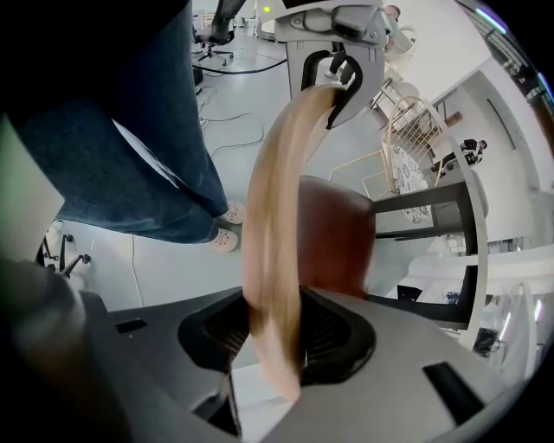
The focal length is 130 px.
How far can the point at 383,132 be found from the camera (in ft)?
4.35

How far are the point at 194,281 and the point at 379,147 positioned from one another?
7.089 feet

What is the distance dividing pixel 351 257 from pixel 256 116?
1155mm

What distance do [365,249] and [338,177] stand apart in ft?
2.35

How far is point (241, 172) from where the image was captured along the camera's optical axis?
30.76 inches

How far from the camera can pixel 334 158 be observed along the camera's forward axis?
3.191 ft

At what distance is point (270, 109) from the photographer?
92.0 centimetres

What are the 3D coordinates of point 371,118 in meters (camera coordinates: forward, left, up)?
(1.340, -1.352, 1.497)

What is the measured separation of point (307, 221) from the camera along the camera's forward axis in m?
0.35

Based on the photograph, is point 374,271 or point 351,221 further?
point 374,271

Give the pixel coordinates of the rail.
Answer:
(273,233)

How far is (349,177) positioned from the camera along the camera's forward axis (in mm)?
971

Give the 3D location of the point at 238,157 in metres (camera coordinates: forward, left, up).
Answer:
(0.791, 0.261, 0.421)

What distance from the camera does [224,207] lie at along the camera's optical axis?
2.144 feet

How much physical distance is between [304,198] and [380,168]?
4.444ft

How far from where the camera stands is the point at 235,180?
76.8cm

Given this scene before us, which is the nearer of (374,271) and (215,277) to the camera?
(215,277)

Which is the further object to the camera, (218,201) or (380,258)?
(380,258)
